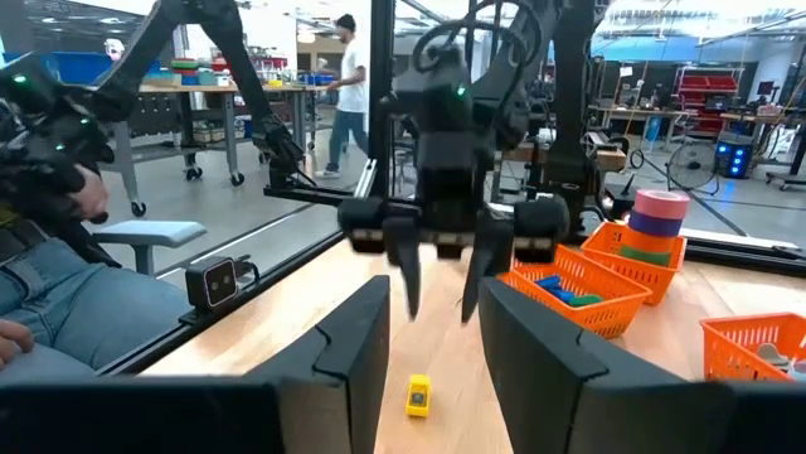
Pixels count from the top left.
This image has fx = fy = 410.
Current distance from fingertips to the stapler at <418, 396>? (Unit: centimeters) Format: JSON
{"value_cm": 24.7}
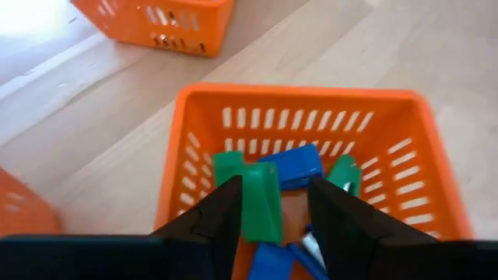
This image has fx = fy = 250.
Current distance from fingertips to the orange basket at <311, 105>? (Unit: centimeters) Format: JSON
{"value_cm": 4.2}
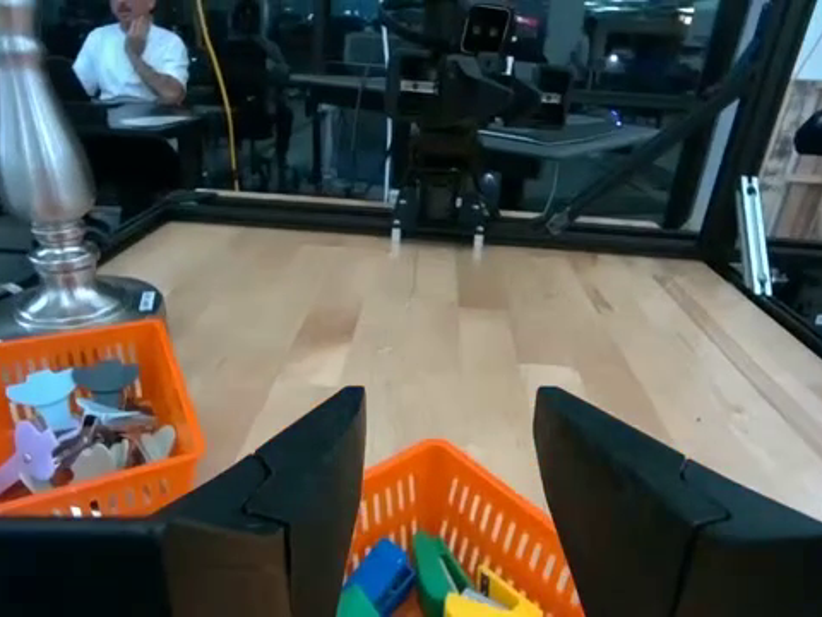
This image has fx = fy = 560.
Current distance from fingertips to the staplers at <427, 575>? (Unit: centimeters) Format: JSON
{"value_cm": 16.2}
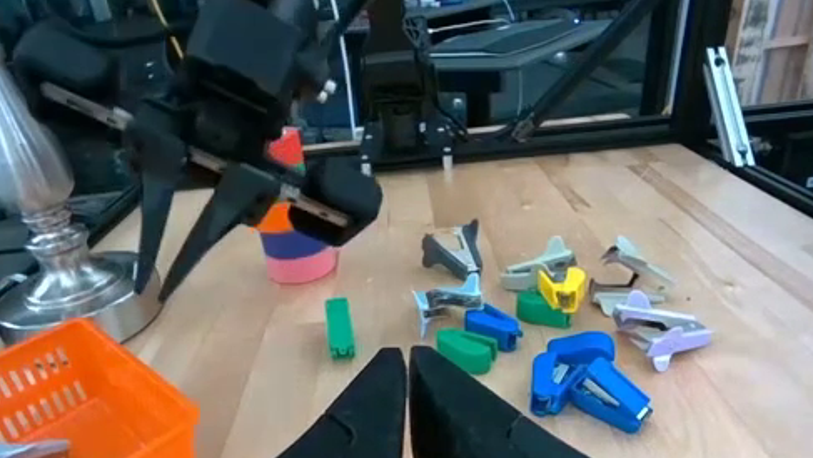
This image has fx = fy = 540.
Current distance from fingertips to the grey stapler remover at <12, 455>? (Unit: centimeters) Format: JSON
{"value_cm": 27.0}
